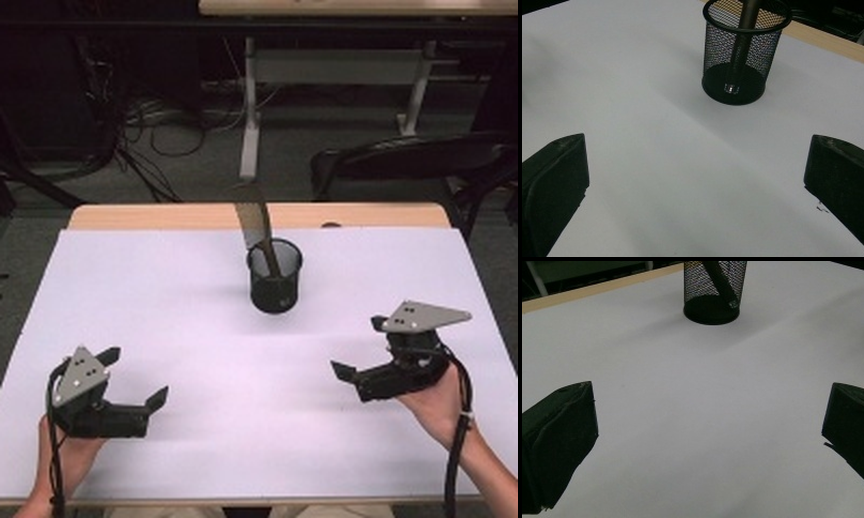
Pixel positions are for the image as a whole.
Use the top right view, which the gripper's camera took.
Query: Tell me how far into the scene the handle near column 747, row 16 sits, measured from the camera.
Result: 24 cm.
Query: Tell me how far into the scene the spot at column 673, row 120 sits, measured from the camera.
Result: 27 cm.
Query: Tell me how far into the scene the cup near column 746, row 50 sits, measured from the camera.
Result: 23 cm.
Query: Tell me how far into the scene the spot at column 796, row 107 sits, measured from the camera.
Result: 29 cm.
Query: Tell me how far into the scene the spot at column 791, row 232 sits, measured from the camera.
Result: 20 cm.
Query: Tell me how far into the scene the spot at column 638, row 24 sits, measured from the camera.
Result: 42 cm.
